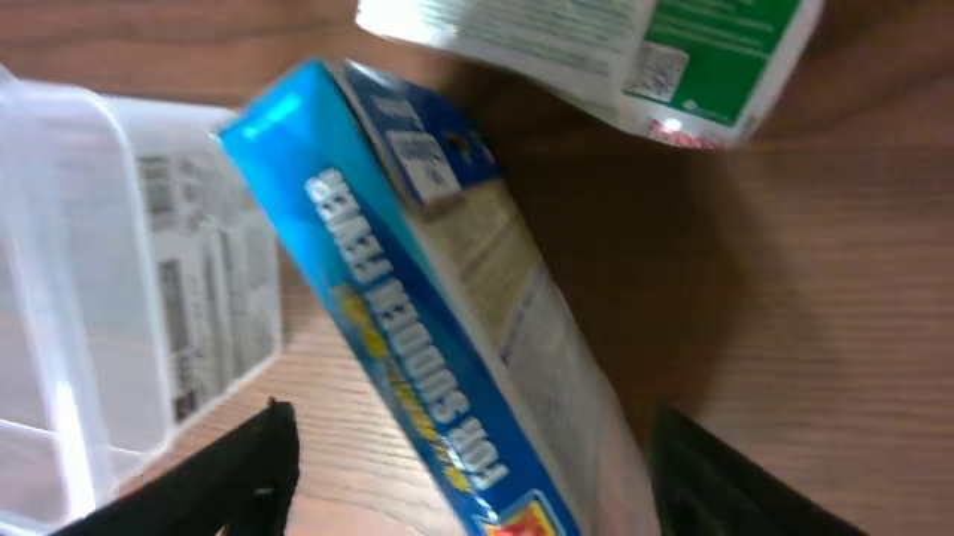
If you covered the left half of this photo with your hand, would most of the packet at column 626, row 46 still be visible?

yes

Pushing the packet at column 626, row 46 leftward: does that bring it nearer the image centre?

yes

